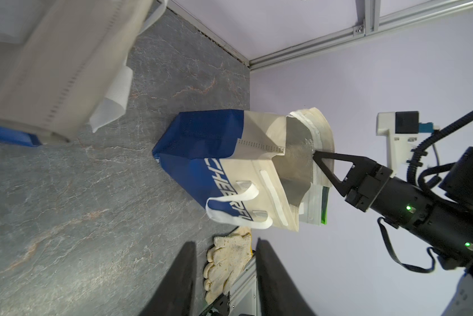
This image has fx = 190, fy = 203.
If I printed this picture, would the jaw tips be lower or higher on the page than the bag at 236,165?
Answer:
lower
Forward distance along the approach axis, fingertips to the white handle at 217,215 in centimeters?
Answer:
16.7 centimetres
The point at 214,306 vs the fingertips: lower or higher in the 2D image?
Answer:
lower
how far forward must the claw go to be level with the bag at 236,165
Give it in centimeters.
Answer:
15.5 centimetres
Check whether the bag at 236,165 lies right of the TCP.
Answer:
yes
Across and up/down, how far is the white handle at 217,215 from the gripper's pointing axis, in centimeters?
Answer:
left: 0.8 centimetres and down: 15.0 centimetres
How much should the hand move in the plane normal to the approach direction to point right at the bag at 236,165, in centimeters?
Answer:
right: 1.9 centimetres and down: 5.1 centimetres
